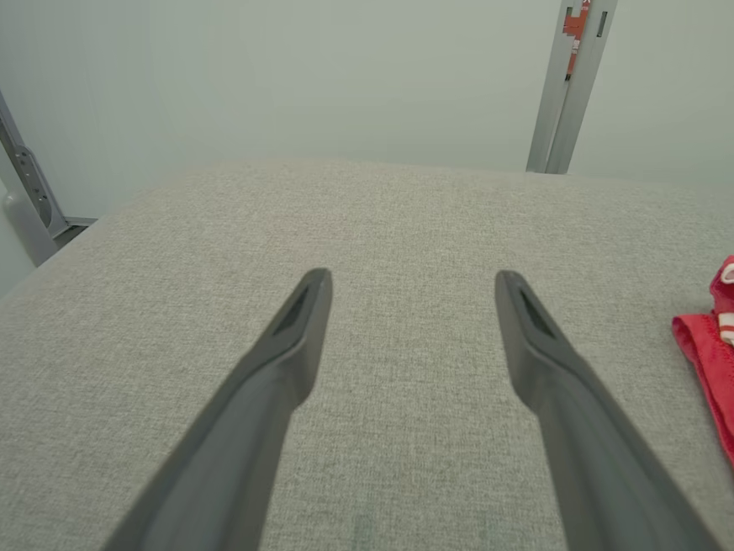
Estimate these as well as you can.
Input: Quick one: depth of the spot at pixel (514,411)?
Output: 194 mm.
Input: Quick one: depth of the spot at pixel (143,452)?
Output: 192 mm.
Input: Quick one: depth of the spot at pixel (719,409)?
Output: 182 mm.
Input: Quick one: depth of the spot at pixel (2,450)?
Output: 194 mm.
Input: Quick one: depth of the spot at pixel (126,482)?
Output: 182 mm.
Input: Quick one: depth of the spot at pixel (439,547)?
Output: 157 mm.
